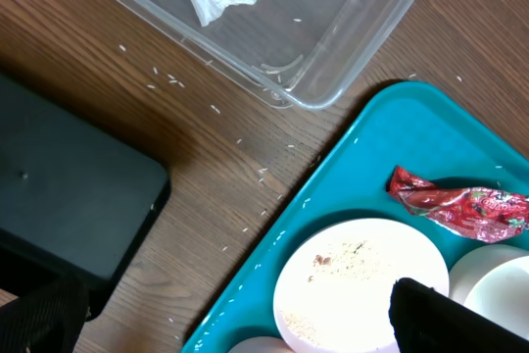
- In this photo, is the gripper on the left or the right side of the red foil wrapper?
- Left
- If the white bowl at (361,327) marks the destination, how far should the red foil wrapper at (488,215) travel left/right, up/down and forward/back as the camera sees it? Give it in centimeters.
- 9.7 centimeters left, 13.5 centimeters down, 6.1 centimeters forward
